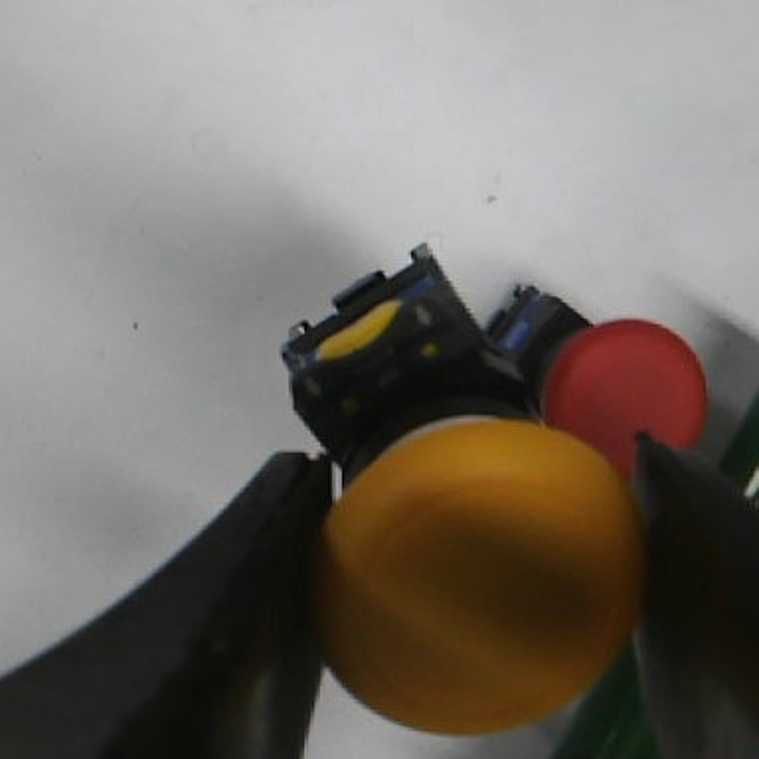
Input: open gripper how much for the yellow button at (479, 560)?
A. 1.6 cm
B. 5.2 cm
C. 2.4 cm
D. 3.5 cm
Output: D
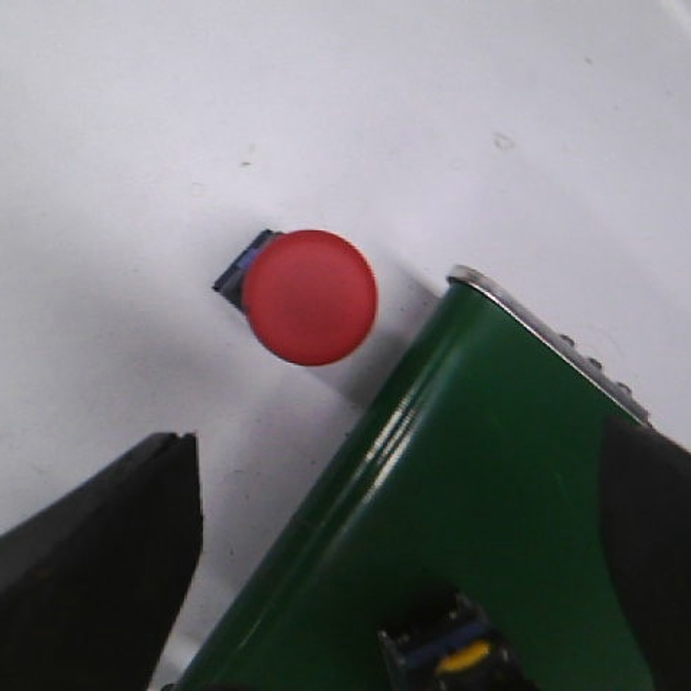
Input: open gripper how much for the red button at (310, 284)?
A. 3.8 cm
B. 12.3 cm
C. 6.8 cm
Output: A
